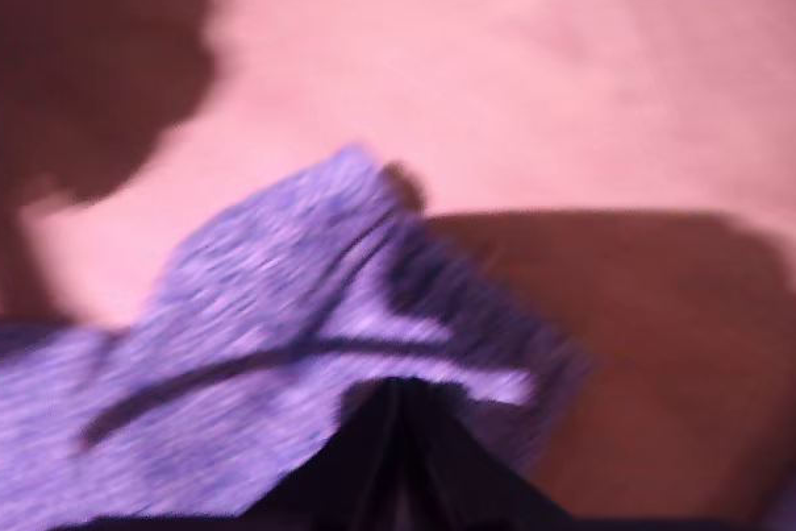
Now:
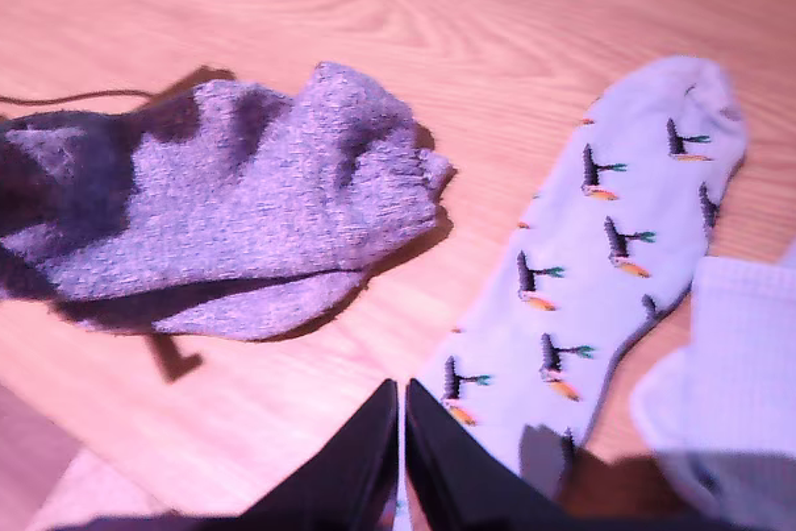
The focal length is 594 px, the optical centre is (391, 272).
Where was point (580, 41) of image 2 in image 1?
out of view
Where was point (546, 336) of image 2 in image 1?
out of view
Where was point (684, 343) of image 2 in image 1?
out of view
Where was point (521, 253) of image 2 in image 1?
out of view
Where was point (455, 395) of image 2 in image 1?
out of view
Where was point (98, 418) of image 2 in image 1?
out of view
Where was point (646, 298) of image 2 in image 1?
out of view
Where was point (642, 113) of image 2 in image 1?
out of view
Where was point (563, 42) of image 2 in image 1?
out of view
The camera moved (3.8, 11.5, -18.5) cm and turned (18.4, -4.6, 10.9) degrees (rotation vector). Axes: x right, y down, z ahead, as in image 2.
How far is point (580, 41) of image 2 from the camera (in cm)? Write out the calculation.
Same point in image 1: out of view, so can't triangulate
Depth ≈ 32.7 cm
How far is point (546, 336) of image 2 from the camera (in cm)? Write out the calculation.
Same point in image 1: out of view, so can't triangulate
Depth ≈ 25.7 cm
